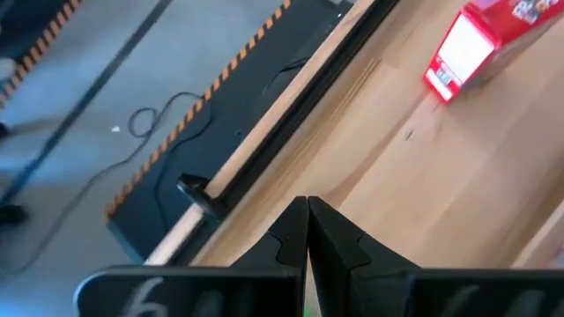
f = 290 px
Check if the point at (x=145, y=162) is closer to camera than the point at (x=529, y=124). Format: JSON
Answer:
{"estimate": false}
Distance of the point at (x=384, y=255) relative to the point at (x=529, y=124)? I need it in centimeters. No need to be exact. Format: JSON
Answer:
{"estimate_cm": 34}
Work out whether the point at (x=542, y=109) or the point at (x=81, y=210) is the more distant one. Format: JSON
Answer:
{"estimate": "point at (x=81, y=210)"}
